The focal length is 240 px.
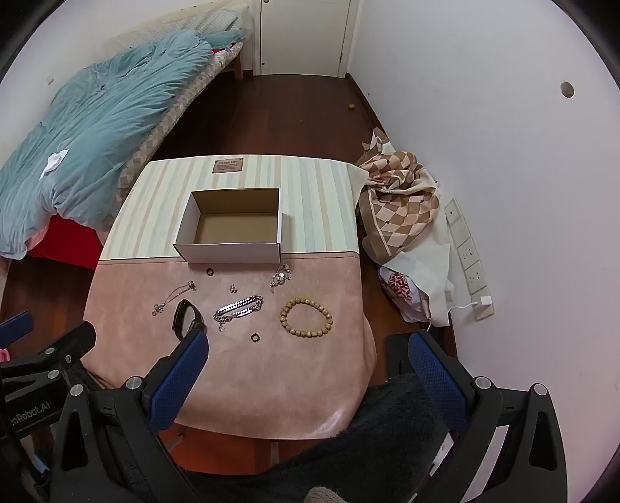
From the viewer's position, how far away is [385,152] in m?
0.970

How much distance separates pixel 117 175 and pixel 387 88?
1.505 meters

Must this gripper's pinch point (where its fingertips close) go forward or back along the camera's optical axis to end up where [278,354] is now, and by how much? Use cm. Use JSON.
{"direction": "forward", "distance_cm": 22.9}

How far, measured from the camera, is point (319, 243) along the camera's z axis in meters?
0.455

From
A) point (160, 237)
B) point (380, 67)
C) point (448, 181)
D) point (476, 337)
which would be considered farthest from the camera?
point (380, 67)

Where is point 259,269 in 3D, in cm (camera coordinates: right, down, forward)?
(-8.6, 1.2, 42.1)

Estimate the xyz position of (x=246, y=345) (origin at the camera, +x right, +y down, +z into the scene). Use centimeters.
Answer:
(-9.9, 13.2, 35.9)

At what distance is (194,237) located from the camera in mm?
434

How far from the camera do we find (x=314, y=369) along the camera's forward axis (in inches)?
13.83

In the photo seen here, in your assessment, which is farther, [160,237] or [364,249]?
[364,249]

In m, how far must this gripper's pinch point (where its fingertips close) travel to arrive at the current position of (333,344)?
0.264

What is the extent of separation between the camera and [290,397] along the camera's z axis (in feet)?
1.074

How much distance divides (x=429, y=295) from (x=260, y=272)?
53.0cm

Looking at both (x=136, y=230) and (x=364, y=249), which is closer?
(x=136, y=230)

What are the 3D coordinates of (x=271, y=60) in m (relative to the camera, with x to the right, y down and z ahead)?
(-0.358, -1.998, 1.707)

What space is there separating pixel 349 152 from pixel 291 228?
1.055 m

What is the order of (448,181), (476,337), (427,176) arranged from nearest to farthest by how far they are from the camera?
1. (476,337)
2. (448,181)
3. (427,176)

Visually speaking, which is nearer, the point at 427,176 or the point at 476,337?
the point at 476,337

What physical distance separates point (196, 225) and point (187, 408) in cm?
34.5

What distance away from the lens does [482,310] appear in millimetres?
613

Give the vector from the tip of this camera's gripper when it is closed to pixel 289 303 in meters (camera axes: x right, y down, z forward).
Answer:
(-0.032, 0.030, 0.262)

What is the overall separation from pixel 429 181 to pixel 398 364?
0.700 m

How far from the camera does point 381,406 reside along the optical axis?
1.028 feet

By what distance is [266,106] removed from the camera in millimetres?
1499

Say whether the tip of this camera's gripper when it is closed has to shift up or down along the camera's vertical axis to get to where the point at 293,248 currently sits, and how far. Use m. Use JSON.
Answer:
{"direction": "up", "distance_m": 0.063}

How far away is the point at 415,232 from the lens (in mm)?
770

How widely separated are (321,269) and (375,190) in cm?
57.6
